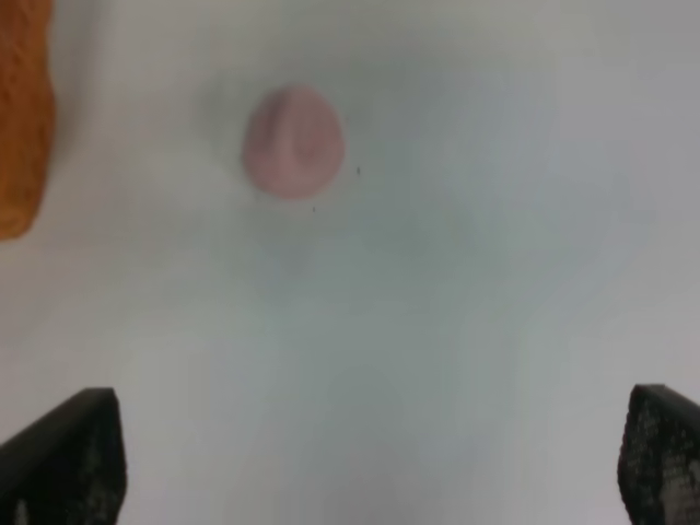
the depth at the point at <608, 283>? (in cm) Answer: Roughly 39.4 cm from the viewpoint.
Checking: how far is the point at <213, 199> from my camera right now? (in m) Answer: 0.422 m, roughly.
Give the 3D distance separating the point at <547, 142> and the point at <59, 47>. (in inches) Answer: Roughly 13.3 in in a straight line.
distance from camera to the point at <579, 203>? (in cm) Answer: It's 41.1 cm away.
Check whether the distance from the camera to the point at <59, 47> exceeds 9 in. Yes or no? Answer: yes
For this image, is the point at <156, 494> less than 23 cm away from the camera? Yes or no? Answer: no
